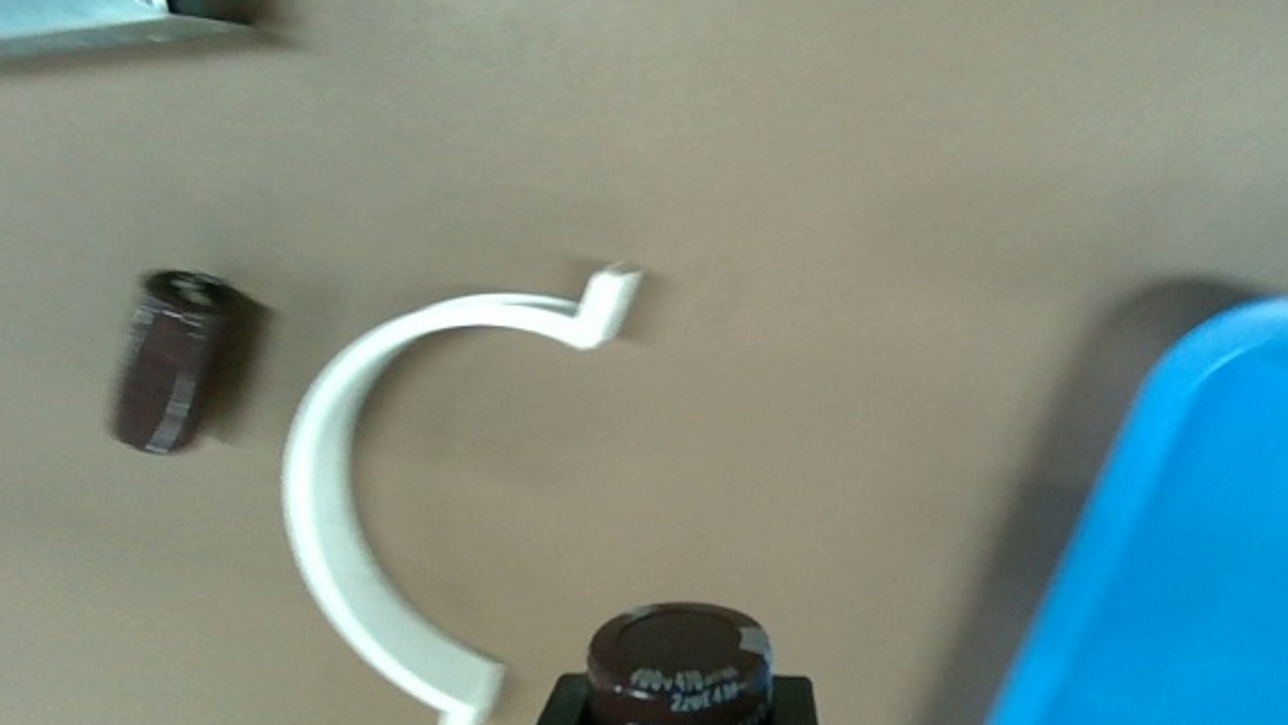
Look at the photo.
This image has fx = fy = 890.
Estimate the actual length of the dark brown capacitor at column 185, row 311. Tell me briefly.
Somewhere around 7 centimeters.
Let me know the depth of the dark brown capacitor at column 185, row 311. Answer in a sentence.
It's roughly 30 centimeters from the lens.
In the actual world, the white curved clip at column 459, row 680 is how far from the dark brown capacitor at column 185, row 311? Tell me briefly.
Roughly 16 centimeters.
